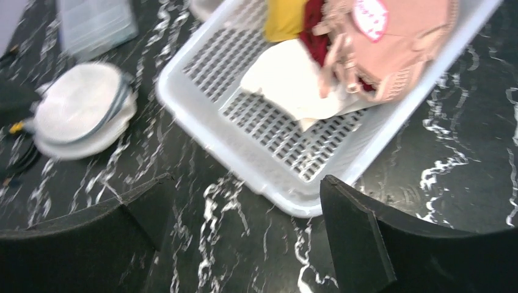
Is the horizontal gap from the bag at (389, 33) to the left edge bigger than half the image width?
Yes
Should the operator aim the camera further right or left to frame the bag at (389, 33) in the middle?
Right
